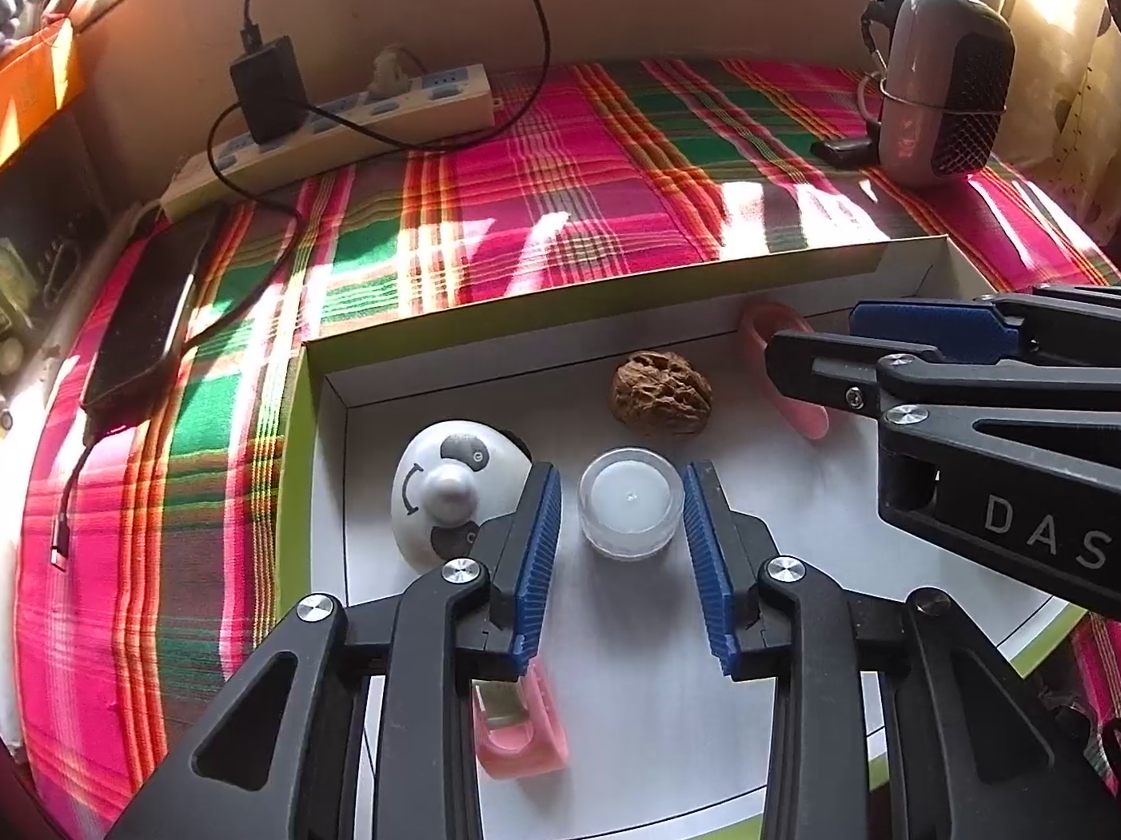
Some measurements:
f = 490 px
Toward the walnut, the power strip must move in the image in this vertical direction: down.
the walnut is the destination; in depth from the camera, the power strip goes closer
Vertical direction of the panda-faced toy from the power strip in the frame: down
Pushing the power strip to the panda-faced toy moves it, in depth from the camera, closer
The panda-faced toy sits, compared with the walnut, to the left in the photo.
Left/right direction to push the walnut to the power strip: left.
